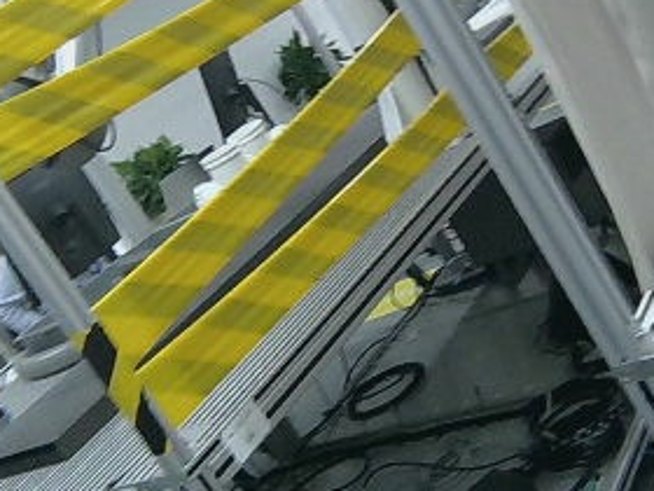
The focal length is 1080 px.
Question: Is the point at 529,10 nearer to the camera than the point at 36,473, or the other way round? Tell me briefly.
Answer: The point at 529,10, by the look of it.

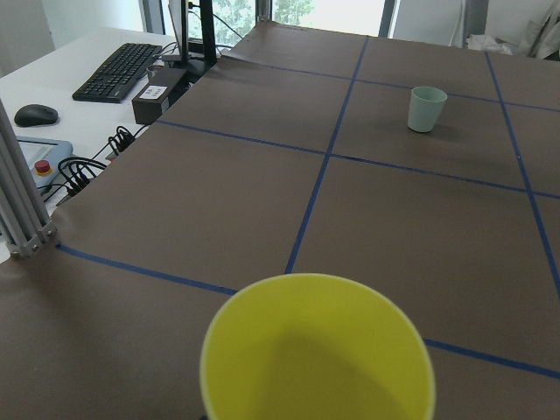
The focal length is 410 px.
Question: Is the point at 398,381 nearer to the camera than the point at 171,208, or the other way round? Tell me briefly.
Answer: The point at 398,381, by the look of it.

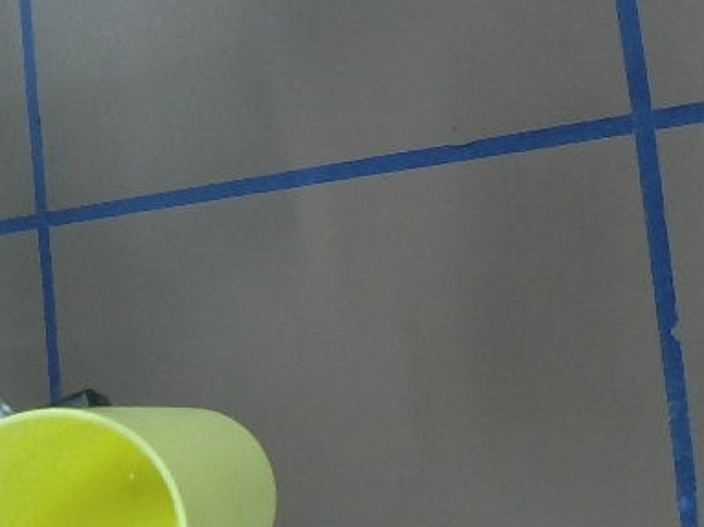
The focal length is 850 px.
Question: Is the point at 138,8 nearer to the camera than the point at 386,423, or the other way round? Tell me briefly.
Answer: The point at 386,423, by the look of it.

